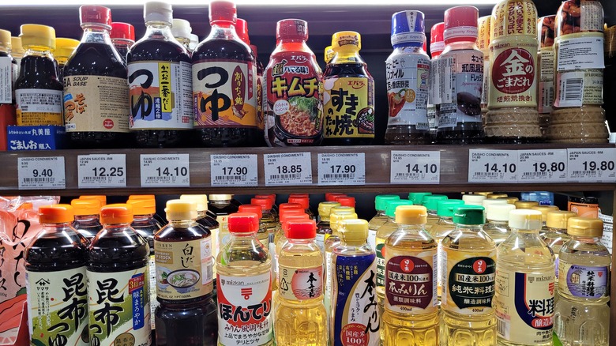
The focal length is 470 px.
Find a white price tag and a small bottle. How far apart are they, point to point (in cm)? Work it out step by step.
White price tag: pixel (165, 170), depth ≈ 62.9 cm
Small bottle: pixel (460, 79), depth ≈ 68.0 cm
Gap in the image plane ≈ 42.9 cm
Depth gap = 68.0 - 62.9 = 5.1 cm
Straight-line distance = √(gap in the image plane² + depth gap²) = √(42.9² + 5.1²) = 43.2 cm
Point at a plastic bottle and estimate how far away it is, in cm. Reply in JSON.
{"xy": [345, 90], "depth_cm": 69.5}
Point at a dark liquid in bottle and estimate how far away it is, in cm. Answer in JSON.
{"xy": [165, 56], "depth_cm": 66.0}
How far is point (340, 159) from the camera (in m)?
0.632
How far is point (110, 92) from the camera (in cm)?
66.3
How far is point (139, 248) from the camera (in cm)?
71.0
